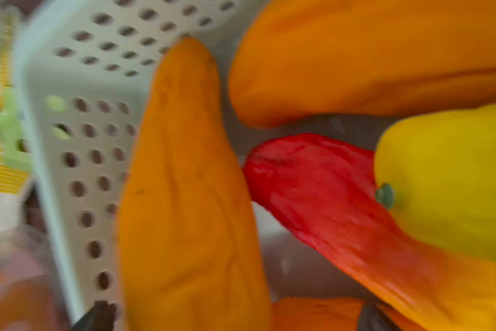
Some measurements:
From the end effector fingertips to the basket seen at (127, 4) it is 5 in.
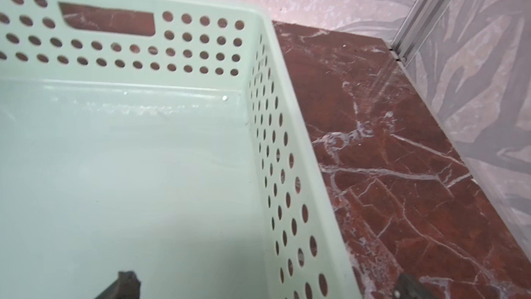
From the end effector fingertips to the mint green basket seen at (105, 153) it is 6 in.
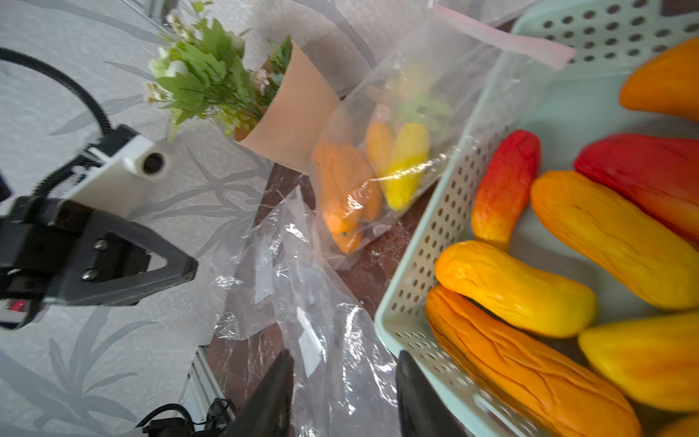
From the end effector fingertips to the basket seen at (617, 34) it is 13 in.
